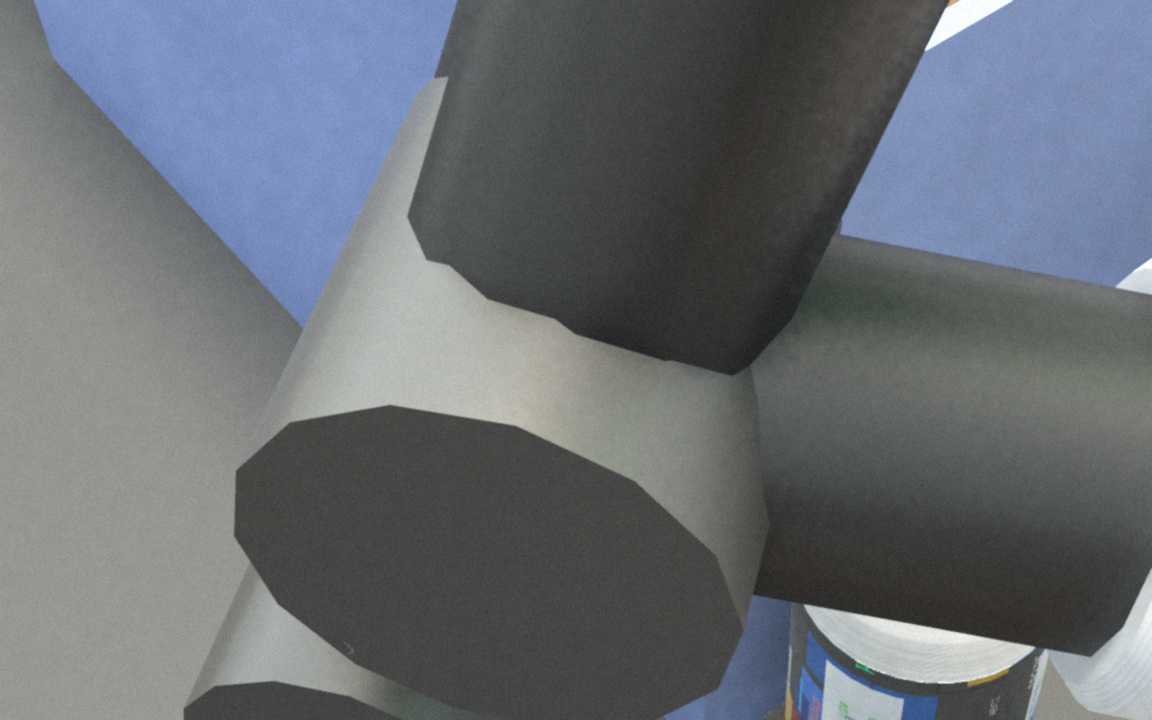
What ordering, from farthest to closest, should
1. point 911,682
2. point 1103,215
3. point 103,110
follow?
point 103,110 → point 1103,215 → point 911,682

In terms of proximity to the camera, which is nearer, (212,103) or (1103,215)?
(1103,215)

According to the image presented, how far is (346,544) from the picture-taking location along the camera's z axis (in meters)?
0.214

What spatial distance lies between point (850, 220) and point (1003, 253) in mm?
69

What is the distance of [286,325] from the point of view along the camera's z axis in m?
0.644

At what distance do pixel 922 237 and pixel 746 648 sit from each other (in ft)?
0.429

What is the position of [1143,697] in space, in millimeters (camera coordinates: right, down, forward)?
(66, 39, 221)

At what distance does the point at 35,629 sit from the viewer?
56.6 cm

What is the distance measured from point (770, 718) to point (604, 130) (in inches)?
14.75

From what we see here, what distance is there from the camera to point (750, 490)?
208 mm

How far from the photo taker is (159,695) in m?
0.549

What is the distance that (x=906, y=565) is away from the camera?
21.8cm

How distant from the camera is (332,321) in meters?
0.210

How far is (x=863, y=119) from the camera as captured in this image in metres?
0.187

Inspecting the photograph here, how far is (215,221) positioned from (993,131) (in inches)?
13.06

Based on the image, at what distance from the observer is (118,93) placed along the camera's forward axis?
2.264 ft

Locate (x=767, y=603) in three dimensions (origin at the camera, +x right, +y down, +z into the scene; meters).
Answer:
(0.050, 0.063, 0.491)

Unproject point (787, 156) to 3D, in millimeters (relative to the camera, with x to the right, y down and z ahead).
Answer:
(21, -20, 185)

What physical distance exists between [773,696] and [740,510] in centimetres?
33.5

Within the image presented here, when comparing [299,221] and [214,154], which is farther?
[214,154]

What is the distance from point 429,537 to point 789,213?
0.054 metres

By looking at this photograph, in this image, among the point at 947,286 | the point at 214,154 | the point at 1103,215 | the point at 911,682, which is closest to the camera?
the point at 947,286

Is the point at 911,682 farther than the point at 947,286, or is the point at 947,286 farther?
the point at 911,682
